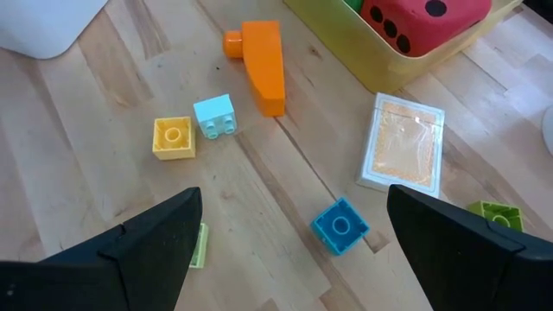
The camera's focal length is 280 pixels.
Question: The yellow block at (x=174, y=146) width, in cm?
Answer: About 3.5 centimetres.

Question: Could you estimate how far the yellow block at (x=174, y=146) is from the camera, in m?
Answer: About 0.241 metres.

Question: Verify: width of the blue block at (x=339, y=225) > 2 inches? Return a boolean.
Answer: False

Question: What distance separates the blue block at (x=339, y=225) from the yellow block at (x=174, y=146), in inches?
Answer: About 6.0 inches.

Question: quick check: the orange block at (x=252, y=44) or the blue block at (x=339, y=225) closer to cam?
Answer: The blue block.

